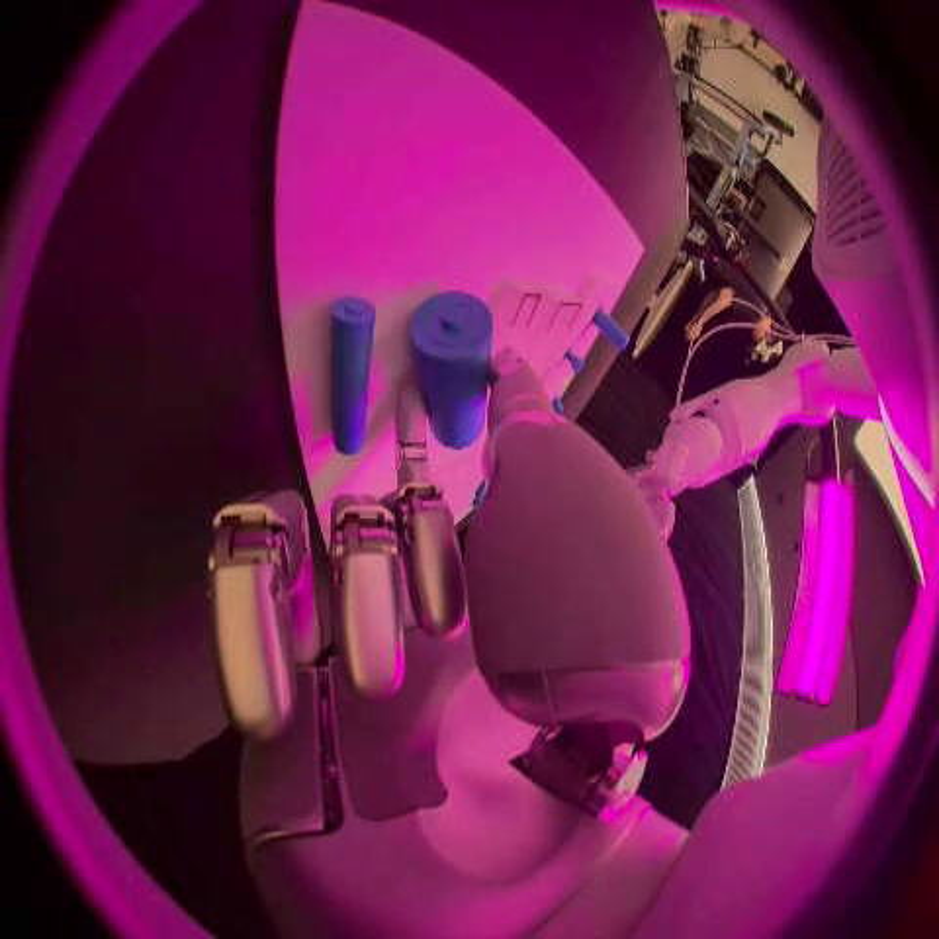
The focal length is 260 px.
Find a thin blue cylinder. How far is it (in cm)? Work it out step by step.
Position in the image: (353, 370)
Edges: (352, 298), (352, 454)
Apparent size = 454 − 298 = 156 px
Actual size ≈ 5.1 cm
Depth = focal length × actual size ÷ apparent size = 260 × 5.1 ÷ 156 = 8.5 cm
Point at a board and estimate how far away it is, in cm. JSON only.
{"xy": [392, 177], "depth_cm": 6.2}
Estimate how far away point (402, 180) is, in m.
0.06
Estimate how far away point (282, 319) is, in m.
0.07
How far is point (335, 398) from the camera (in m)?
0.09
